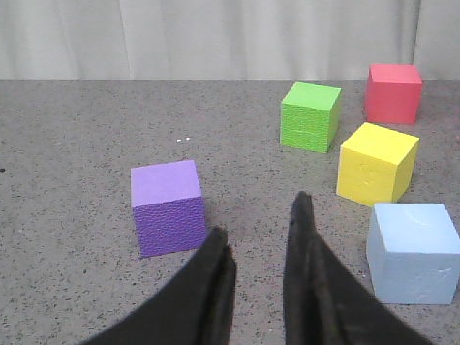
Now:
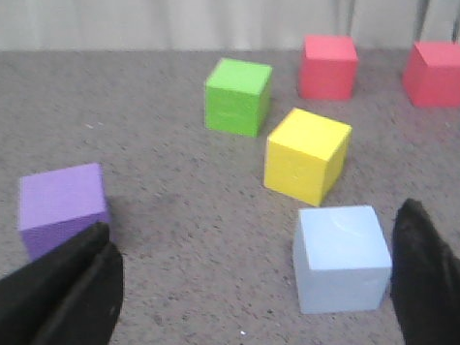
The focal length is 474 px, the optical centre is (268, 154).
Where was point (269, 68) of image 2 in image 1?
[339, 89]
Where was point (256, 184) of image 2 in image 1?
[328, 192]
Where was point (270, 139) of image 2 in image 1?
[343, 146]
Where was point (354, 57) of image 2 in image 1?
[419, 82]
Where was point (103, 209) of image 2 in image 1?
[200, 194]
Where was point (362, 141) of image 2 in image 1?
[429, 159]
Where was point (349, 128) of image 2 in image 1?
[417, 139]
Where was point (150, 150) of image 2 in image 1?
[232, 161]
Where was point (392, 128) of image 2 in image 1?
[458, 148]
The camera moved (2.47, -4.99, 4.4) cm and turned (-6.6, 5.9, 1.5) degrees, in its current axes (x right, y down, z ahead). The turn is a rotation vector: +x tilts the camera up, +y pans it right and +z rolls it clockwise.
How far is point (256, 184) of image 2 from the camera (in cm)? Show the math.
In image 1: (328, 192)
Lens distortion: small
With the camera's turn undone = (328, 192) rotated by (6.6, -5.9, -1.5) degrees = (279, 136)
Parallax in y = 136 − 184 = -48 px
Pixels from centre = 136 − 154 = -18 px
Depth = (focal length × move down − pixels from centre × move ahead) ÷ parallax = (474 × (-4.99) − (-18) × 4.4) ÷ (-48) = (-2365.26 − (-79.2)) ÷ (-48) = -2286.06 ÷ (-48) = 47.6 cm
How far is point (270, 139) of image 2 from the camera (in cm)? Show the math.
In image 1: (343, 146)
Lens distortion: small
With the camera's turn undone = (343, 146) rotated by (6.6, -5.9, -1.5) degrees = (293, 90)
Parallax in y = 90 − 139 = -49 px
Pixels from centre = 90 − 154 = -64 px
Depth = (focal length × move down − pixels from centre × move ahead) ÷ parallax = (474 × (-4.99) − (-64) × 4.4) ÷ (-49) = (-2365.26 − (-281.6)) ÷ (-49) = -2083.66 ÷ (-49) = 42.5 cm
